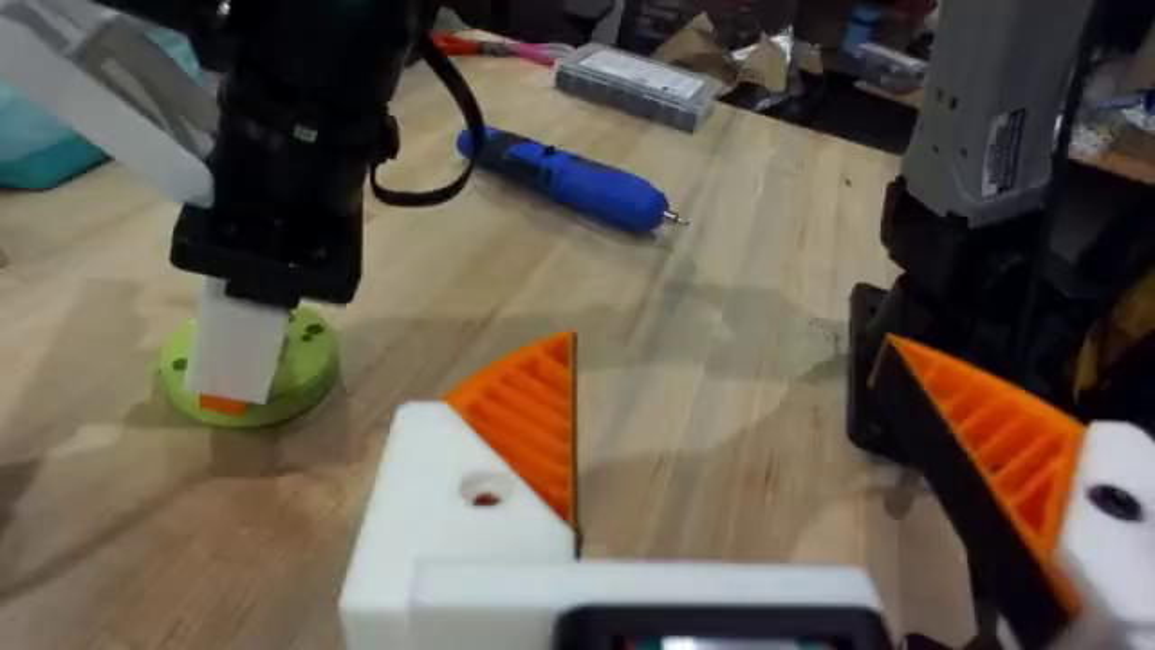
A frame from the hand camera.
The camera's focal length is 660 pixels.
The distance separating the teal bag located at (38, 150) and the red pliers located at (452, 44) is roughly 51 cm.
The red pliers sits 86 cm from the camera.
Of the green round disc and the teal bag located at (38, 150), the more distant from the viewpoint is the teal bag.
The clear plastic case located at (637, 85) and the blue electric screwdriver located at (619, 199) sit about 30 cm from each other.
